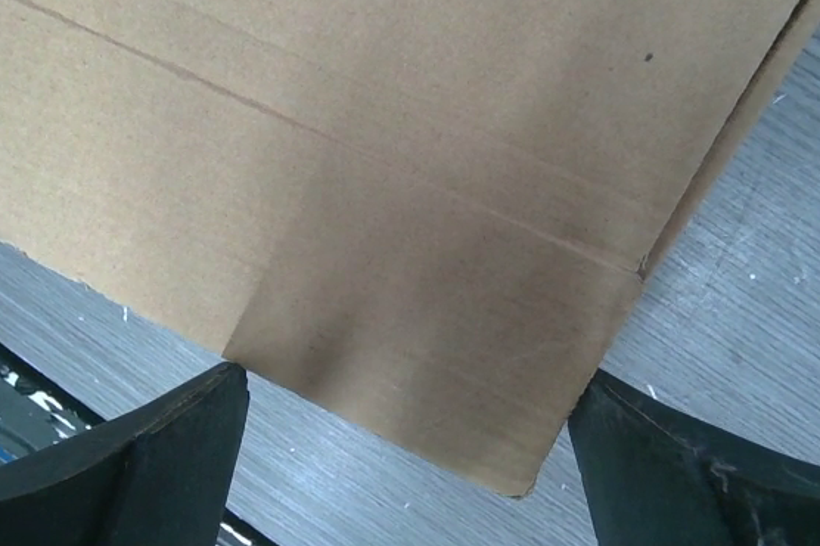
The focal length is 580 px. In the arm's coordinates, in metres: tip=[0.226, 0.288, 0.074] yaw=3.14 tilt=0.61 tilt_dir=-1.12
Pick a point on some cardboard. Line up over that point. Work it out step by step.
Cardboard: pixel (394, 171)
Going straight down, the gripper lands at: (399, 369)
Gap right in the picture ≈ 0.005 m
Gap up in the picture ≈ 0.052 m
Picture right, in the arm's axes = (cos(yaw), sin(yaw)) = (cos(3.14), sin(3.14)) = (-1.000, 0.002)
Picture up, in the arm's axes = (-sin(yaw), cos(yaw)) = (-0.002, -1.000)
Move = gap right · picture right + gap up · picture up = 0.005 · (-1.000, 0.002) + 0.052 · (-0.002, -1.000) = (-0.005, -0.052) m
Goal = tip + move = (0.226, 0.288) + (-0.005, -0.052) = (0.221, 0.236) m
Length of the move = √((-0.005)² + (-0.052)²) = 0.052 m
Lined up already (within 0.02 m)? 0.052 ≥ 0.02, so no
